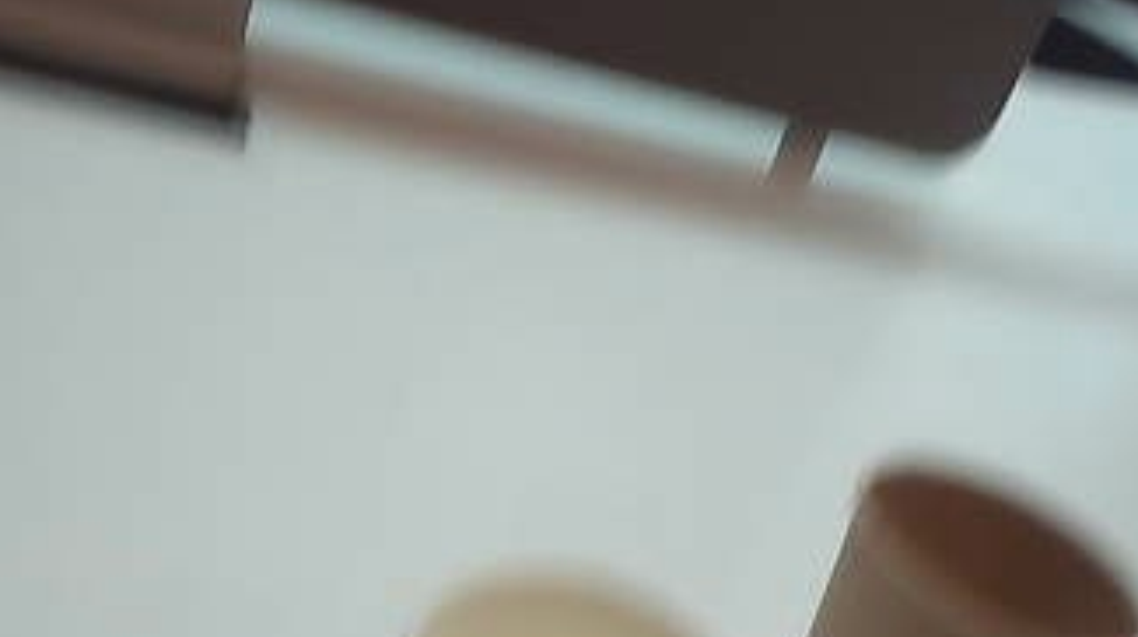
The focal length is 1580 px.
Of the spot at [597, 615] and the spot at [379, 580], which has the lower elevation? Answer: spot at [379, 580]
